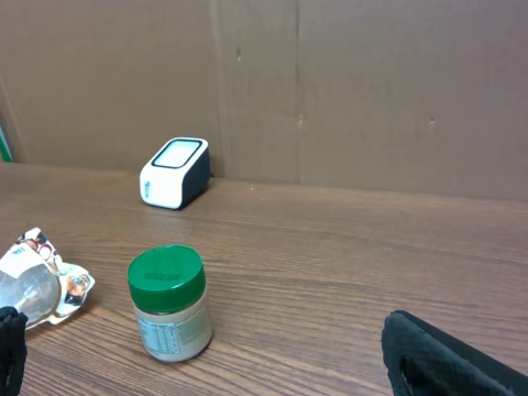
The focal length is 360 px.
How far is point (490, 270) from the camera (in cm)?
38.4
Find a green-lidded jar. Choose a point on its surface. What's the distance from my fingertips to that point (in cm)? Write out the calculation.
Where the fingertips would meet: at (211, 327), depth ≈ 9.5 cm
Green-lidded jar: at (165, 271), depth ≈ 30.5 cm
Ahead = object depth − fingertip depth = 30.5 − 9.5 = 21.0 cm
Right of the fingertips ≈ -4.0 cm
Down from the fingertips ≈ 2.9 cm
Total distance = √(ahead² + right² + down²) = √(21.0² + (-4.0)² + 2.9²) = 21.6 cm
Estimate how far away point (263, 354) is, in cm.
31.6
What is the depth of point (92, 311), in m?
0.392
